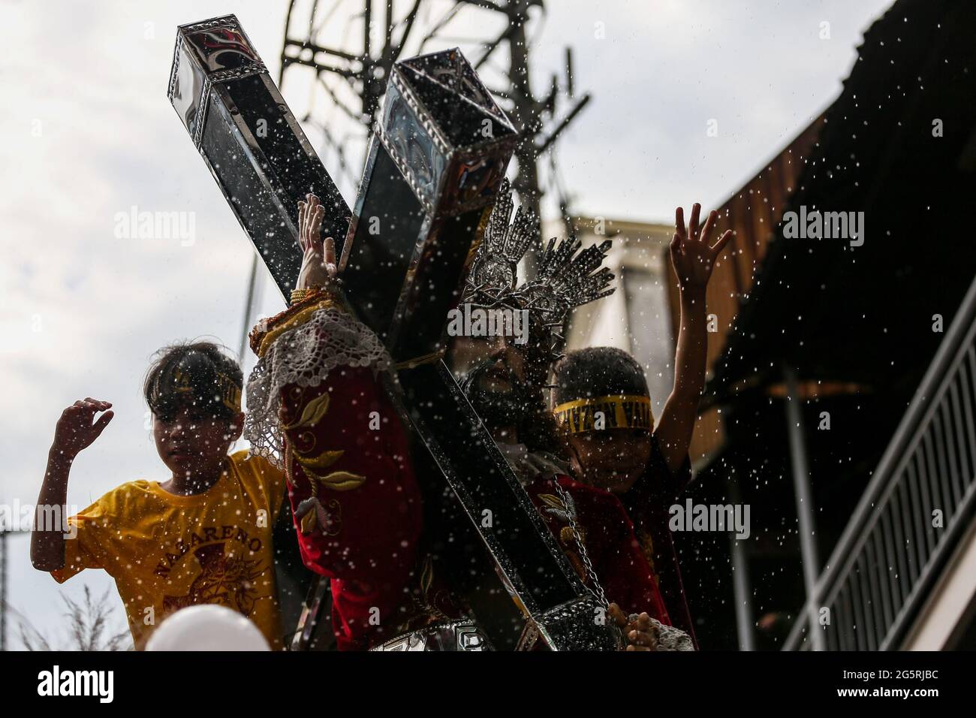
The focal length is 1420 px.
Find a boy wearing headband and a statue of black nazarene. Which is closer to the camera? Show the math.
Boy wearing headband: pixel (630, 420), depth ≈ 304.4 cm
Statue of black nazarene: pixel (384, 357), depth ≈ 259.9 cm
Depths: 259.9 < 304.4
Answer: statue of black nazarene
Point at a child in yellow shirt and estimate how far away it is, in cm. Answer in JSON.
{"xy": [171, 512], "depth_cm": 280.2}
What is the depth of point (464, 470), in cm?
264.1
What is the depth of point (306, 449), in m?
2.556
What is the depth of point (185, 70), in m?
2.833
